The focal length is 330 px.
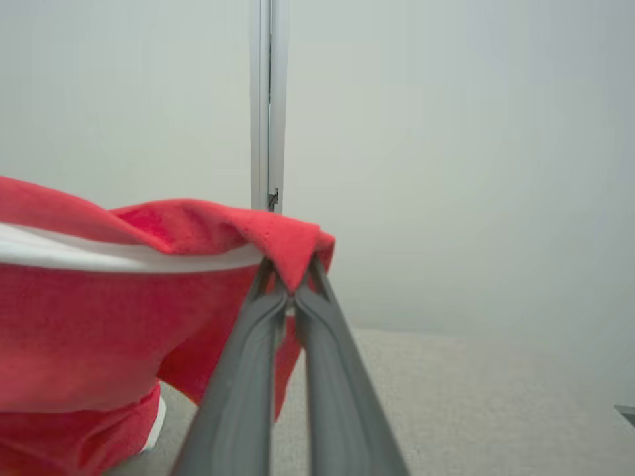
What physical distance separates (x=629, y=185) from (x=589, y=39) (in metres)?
0.277

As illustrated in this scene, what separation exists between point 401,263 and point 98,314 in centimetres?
63.6

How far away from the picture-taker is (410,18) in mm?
576

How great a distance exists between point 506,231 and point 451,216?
0.112m

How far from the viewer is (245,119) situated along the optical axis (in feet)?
2.073

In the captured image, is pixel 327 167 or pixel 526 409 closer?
pixel 526 409

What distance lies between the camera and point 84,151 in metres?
0.664

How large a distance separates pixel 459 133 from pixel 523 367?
16.25 inches

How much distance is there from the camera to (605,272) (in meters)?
0.673

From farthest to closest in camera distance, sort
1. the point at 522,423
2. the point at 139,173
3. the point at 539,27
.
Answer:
the point at 139,173 > the point at 539,27 > the point at 522,423

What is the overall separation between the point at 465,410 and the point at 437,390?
0.034 metres

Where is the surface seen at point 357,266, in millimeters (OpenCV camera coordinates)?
(86, 62, 712)

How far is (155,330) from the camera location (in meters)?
0.137

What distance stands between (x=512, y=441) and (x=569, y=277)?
0.510m

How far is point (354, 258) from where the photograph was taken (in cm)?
70.7

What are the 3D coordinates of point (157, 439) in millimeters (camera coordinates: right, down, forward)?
(-143, 182, 279)

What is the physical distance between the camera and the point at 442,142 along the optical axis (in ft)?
2.068

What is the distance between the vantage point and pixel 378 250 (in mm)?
699

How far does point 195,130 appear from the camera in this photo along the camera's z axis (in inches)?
25.25

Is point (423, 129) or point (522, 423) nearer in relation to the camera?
point (522, 423)

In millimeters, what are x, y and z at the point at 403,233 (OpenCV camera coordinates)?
(178, -10, 685)

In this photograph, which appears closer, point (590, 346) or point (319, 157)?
point (319, 157)

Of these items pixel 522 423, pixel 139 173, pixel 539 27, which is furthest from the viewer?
pixel 139 173
